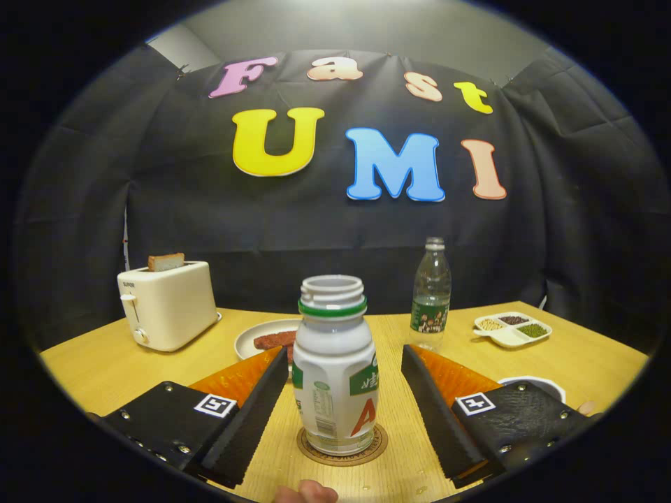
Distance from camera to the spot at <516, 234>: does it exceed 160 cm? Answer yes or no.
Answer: No
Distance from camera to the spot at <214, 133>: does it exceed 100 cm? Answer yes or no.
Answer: No
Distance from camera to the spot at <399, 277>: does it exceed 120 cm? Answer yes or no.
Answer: No
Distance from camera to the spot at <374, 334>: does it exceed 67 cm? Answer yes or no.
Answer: No
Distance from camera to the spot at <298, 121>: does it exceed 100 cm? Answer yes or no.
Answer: No
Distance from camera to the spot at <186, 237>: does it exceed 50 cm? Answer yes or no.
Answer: Yes
